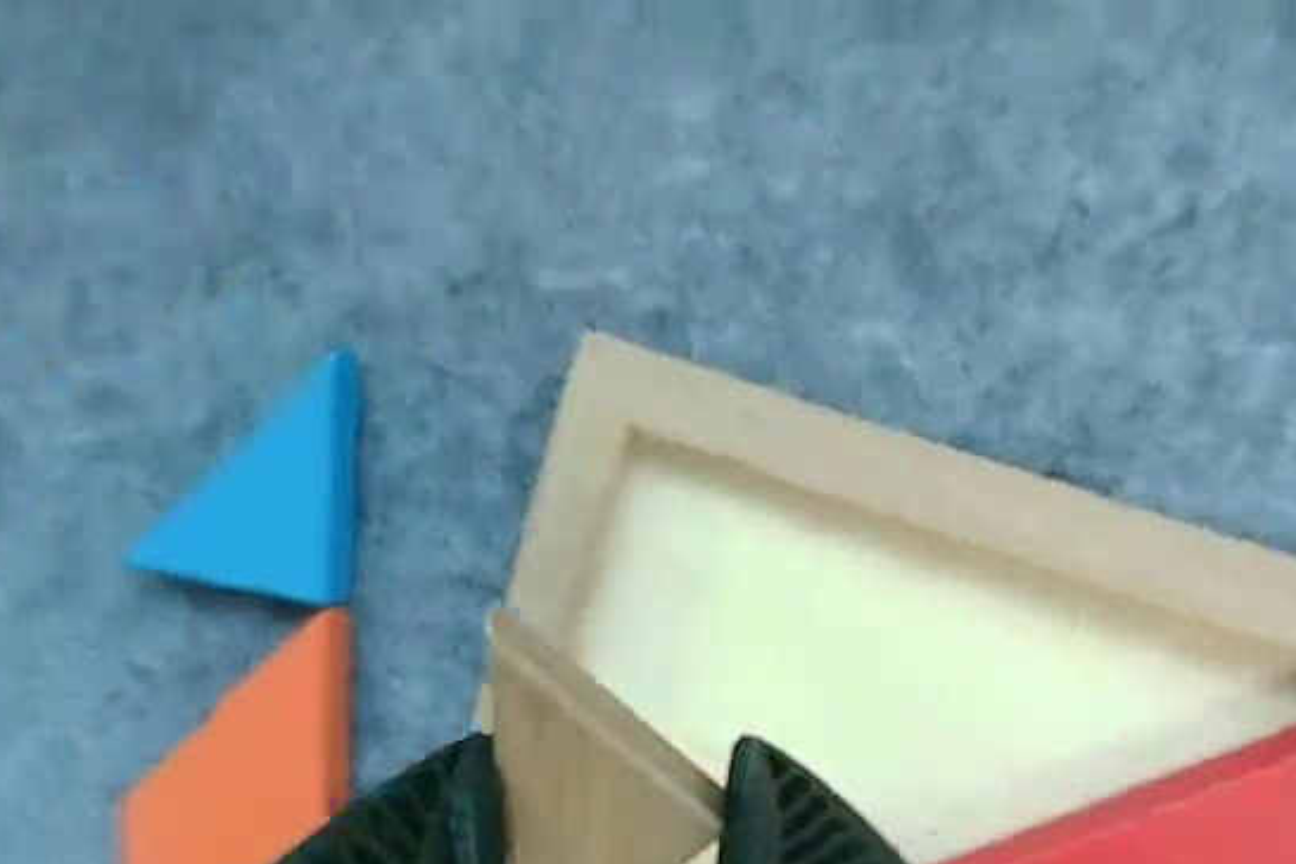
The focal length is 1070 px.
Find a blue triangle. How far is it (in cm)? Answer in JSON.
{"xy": [264, 528], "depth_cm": 15.0}
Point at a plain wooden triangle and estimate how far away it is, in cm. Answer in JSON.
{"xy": [608, 805], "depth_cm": 10.9}
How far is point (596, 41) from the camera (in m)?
0.136
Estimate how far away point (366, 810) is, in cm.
10.5
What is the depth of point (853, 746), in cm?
13.9
